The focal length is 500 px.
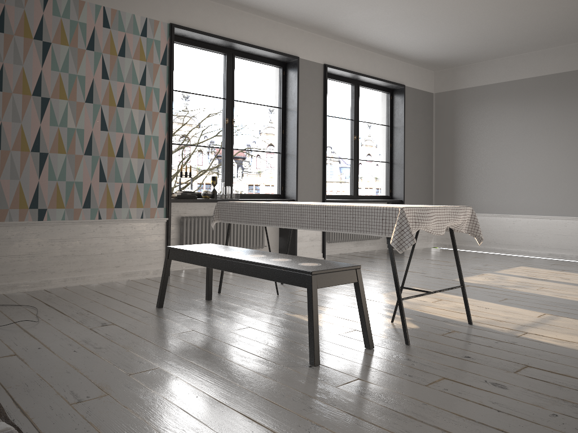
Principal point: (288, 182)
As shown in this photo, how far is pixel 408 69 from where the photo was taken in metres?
8.06

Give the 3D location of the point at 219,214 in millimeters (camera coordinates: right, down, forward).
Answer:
(-587, 271, 4205)

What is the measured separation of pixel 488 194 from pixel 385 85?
7.68 ft

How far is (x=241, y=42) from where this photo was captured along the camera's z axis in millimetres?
5783

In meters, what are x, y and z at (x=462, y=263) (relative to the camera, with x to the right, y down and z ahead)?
(2.22, 1.04, 6.38)

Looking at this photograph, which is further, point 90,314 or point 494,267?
point 494,267

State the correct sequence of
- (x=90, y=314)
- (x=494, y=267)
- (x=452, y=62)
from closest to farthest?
(x=90, y=314) < (x=494, y=267) < (x=452, y=62)

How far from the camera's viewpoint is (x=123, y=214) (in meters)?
4.86

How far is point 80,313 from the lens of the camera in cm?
347

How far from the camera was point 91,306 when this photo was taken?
371 cm

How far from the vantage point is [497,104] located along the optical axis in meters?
7.72

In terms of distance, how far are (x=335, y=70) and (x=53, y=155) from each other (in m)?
3.91

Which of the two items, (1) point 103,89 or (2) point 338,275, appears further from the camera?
(1) point 103,89

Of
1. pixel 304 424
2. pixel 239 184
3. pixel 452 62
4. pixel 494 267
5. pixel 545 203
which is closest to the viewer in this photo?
pixel 304 424

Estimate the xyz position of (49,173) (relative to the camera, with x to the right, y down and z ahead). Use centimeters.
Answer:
(-211, -7, 441)

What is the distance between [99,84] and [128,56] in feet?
1.39

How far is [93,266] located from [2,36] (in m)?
2.14

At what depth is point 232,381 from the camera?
88.7 inches

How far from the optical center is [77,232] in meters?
4.56

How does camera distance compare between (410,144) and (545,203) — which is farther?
(410,144)

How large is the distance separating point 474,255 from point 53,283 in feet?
18.5

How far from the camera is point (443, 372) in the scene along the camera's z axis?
7.85 ft

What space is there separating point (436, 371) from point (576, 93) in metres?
5.93
